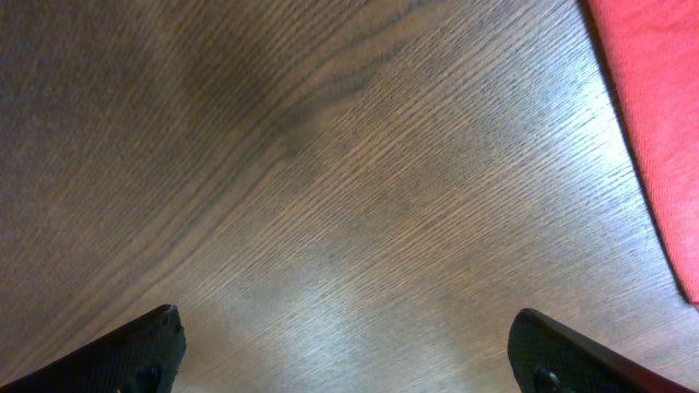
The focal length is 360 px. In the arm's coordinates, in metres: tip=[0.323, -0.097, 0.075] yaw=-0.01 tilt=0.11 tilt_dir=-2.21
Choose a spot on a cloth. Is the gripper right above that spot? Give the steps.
Cloth: pixel (649, 27)
Where the gripper would land: (359, 180)
Gap right in the image ≈ 0.101 m
Gap up in the image ≈ 0.068 m
Image right, in the arm's axes = (cos(yaw), sin(yaw)) = (cos(-0.01), sin(-0.01)) = (1.000, -0.010)
Image up, in the arm's axes = (-sin(yaw), cos(yaw)) = (0.010, 1.000)
Move = gap right * image right + gap up * image up = 0.101 * (1.000, -0.010) + 0.068 * (0.010, 1.000) = (0.102, 0.067) m
New position = tip + move = (0.323, -0.097) + (0.102, 0.067) = (0.425, -0.030) m
Length of the move = sqrt(0.102^2 + 0.067^2) = 0.122 m
Lined up (within 0.02 m)? 0.122 >= 0.02, so no
